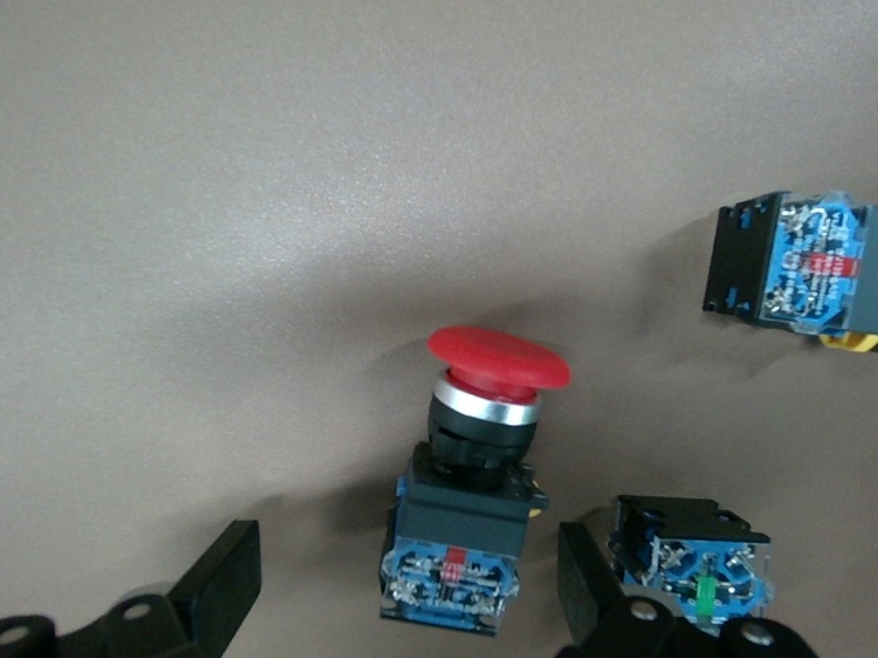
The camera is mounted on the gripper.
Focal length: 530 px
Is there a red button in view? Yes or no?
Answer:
Yes.
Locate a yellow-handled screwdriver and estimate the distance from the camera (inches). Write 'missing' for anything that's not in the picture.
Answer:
missing
